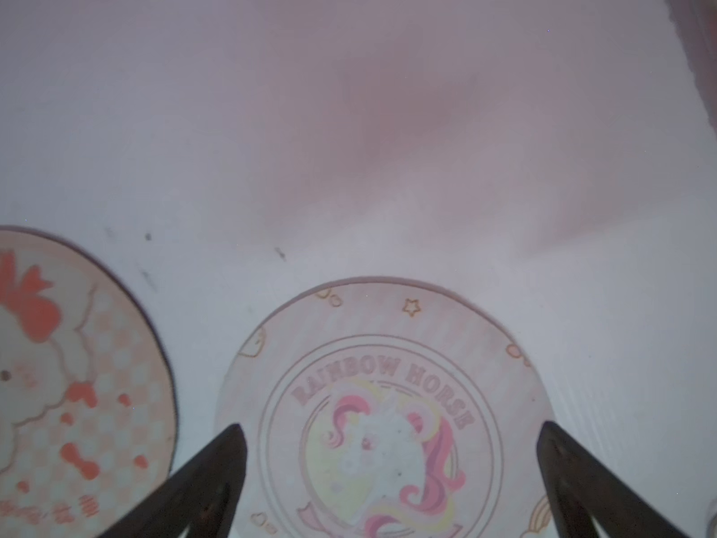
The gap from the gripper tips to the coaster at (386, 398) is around 6.1 centimetres.
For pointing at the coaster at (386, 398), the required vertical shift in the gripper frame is down.
